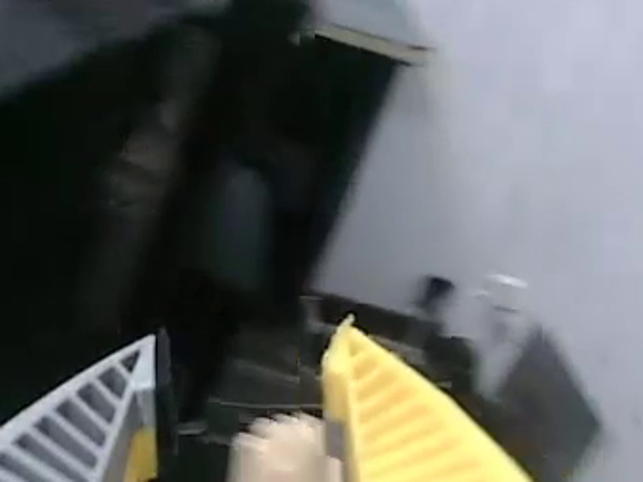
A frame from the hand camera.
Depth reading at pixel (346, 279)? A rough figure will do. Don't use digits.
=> One hundred seventy-seven centimetres
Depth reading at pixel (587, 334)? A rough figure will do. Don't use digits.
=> One hundred thirty-six centimetres
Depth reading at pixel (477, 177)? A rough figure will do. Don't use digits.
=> One hundred sixty-three centimetres
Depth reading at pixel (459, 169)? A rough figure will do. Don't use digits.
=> One hundred sixty-three centimetres
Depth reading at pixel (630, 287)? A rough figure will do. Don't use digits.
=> One hundred twenty-nine centimetres
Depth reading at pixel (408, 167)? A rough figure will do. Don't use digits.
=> One hundred sixty-five centimetres
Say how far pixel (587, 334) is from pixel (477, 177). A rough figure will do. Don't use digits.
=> Thirty-eight centimetres
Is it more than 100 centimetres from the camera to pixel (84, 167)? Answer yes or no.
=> No
